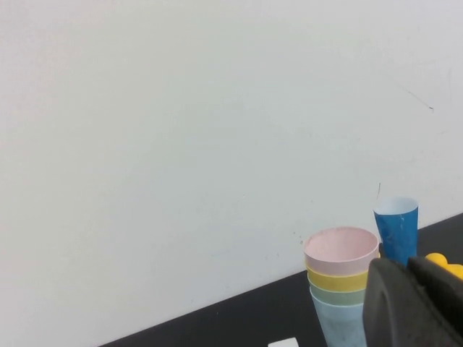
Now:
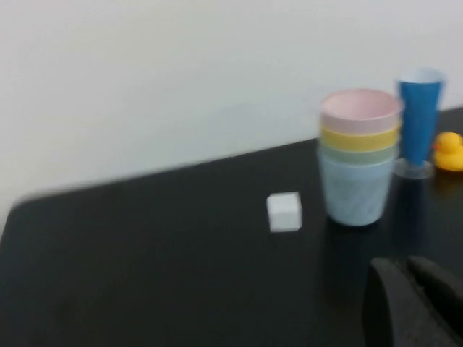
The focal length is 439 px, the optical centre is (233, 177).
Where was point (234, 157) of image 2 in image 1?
[230, 297]
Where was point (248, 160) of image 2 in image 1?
[244, 300]
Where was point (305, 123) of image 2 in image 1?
[296, 255]
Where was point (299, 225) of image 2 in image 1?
out of view
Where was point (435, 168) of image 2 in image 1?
hidden
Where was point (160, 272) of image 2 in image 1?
out of view
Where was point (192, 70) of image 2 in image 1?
[182, 220]
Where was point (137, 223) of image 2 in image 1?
out of view
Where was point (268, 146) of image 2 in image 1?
[263, 282]
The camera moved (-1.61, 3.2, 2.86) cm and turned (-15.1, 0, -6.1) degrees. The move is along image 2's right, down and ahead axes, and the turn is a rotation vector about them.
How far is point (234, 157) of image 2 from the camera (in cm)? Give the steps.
Same point in image 1: (230, 297)
Lens distortion: small
Corrected for the turn = (230, 297) rotated by (15.1, 0, 6.1) degrees = (224, 178)
Shift in y = 178 - 157 = 21 px
Pixels from centre = 178 - 177 = 1 px
Depth = (focal length * move down - pixels from centre * move ahead) / shift = (439 * 3.2 - 1 * 2.86) / 21 = (1404.8 - 2.86) / 21 = 1401.94 / 21 = 66.8 cm
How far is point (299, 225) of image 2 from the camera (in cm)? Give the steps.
Same point in image 1: out of view, so can't triangulate
Depth by eye: about 49.7 cm
